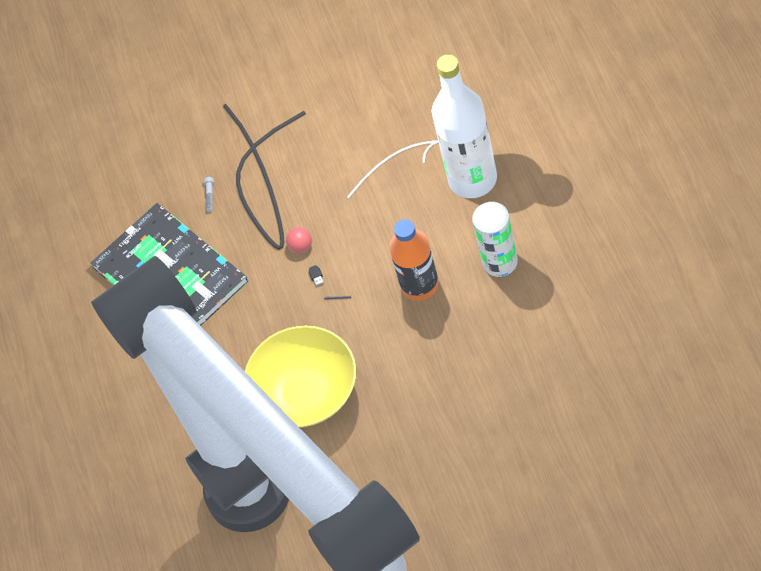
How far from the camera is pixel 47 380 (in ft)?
11.469

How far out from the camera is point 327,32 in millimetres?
3745

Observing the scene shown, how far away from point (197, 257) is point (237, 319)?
0.123 m

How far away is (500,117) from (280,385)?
560mm

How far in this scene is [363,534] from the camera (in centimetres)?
278.9

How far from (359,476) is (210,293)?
389 mm

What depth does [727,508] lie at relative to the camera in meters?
3.221

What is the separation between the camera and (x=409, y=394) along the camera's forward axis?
3389 mm

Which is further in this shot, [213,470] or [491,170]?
[491,170]

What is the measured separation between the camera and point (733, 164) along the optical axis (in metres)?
3.501

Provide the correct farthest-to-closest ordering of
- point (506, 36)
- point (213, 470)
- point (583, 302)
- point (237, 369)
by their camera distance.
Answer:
point (506, 36), point (583, 302), point (213, 470), point (237, 369)

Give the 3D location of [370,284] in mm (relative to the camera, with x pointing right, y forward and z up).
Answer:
(-15, 3493, 2)

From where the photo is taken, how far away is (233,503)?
323.9 cm

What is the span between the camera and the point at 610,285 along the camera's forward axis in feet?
11.250

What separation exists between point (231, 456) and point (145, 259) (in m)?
0.481

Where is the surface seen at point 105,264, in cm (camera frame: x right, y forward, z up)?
(-42.3, 356.6, 3.2)

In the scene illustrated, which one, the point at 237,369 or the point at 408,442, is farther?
the point at 408,442
